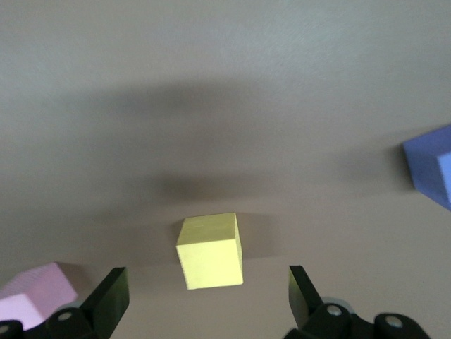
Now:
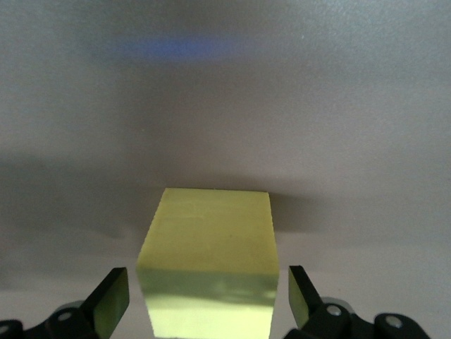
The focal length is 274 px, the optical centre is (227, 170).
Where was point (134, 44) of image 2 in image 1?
[167, 156]
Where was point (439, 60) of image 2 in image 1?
[286, 144]
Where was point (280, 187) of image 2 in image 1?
[240, 208]
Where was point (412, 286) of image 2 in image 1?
[332, 257]
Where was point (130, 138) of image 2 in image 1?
[167, 195]
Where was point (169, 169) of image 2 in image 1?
[186, 207]
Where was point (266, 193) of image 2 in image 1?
[234, 213]
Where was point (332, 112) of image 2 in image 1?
[253, 170]
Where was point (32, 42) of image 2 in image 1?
[127, 162]
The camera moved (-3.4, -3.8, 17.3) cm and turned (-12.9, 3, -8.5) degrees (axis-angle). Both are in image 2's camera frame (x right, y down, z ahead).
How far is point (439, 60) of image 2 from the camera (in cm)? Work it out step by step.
Same point in image 1: (286, 144)
Lens distortion: small
With the camera's turn undone = (286, 144) rotated by (12.9, -3, 8.5) degrees = (281, 89)
Parallax in x = 281 - 439 = -158 px
Pixels from centre = 281 - 227 = 54 px
Depth = (focal length · move right - pixels from centre · move ahead) / parallax = (274 · (-3.4) - 54 · 17.3) / (-158) = (-931.6 - 934.2) / (-158) = -1865.8 / (-158) = 11.8 cm
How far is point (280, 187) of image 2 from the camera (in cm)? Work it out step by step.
Same point in image 1: (240, 208)
Lens distortion: small
With the camera's turn undone = (240, 208) rotated by (12.9, -3, 8.5) degrees = (224, 147)
Parallax in x = 224 - 280 = -56 px
Pixels from centre = 224 - 227 = -3 px
Depth = (focal length · move right - pixels from centre · move ahead) / parallax = (274 · (-3.4) - (-3) · 17.3) / (-56) = (-931.6 - (-51.9)) / (-56) = -879.7 / (-56) = 15.7 cm
